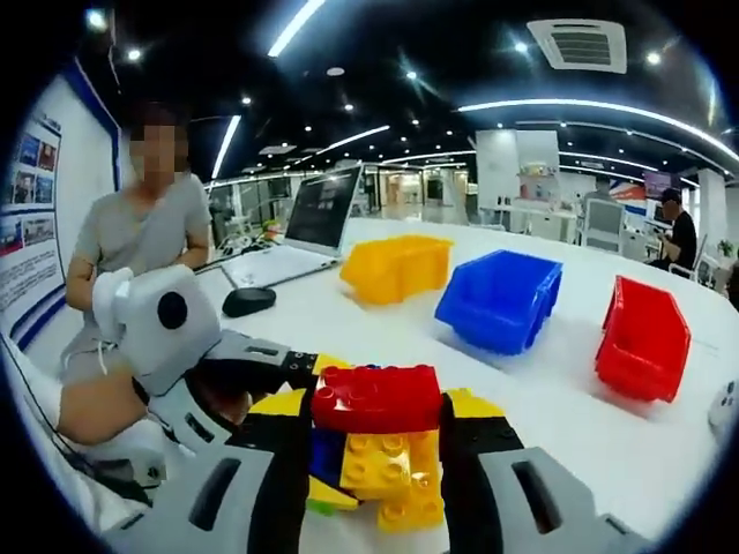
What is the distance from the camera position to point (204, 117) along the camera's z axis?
2451mm

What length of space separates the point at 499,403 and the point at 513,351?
2.61 inches

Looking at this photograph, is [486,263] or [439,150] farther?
[439,150]

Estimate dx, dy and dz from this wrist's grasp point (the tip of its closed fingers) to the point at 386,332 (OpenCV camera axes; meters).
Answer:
(0.003, 0.013, 0.173)

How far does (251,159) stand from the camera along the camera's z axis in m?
4.508

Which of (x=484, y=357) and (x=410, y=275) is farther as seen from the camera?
(x=410, y=275)

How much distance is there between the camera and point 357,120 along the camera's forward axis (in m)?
3.824

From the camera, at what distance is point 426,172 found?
177.23 inches

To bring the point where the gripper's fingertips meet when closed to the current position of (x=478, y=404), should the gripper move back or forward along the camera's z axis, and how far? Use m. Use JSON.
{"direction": "back", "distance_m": 0.045}

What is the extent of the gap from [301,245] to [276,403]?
26.03 inches

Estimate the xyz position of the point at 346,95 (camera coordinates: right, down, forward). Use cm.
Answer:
(-42.2, -277.0, 288.7)

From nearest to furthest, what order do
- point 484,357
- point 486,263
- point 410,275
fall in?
point 484,357
point 486,263
point 410,275

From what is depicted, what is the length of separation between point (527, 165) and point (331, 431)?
164.71 inches

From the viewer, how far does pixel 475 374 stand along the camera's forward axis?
0.213m

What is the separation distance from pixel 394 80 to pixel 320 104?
50.00 inches

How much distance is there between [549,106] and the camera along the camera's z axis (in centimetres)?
246.0

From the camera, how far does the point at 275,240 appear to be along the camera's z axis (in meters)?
0.892

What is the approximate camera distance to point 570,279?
1.324 feet

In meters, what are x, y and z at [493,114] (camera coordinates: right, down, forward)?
(2.154, -2.981, 3.287)

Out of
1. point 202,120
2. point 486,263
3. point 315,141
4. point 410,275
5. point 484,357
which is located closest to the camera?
point 484,357

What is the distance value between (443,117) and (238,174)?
4.608 metres

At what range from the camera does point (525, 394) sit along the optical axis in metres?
0.174

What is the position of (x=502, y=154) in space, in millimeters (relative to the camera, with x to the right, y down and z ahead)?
(2550, -2490, 3905)

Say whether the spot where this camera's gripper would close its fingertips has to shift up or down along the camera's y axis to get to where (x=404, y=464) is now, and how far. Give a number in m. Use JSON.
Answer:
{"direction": "down", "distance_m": 0.022}

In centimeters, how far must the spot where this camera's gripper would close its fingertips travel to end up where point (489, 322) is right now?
14.7

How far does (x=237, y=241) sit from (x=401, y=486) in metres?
1.074

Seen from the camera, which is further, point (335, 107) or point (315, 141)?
point (315, 141)
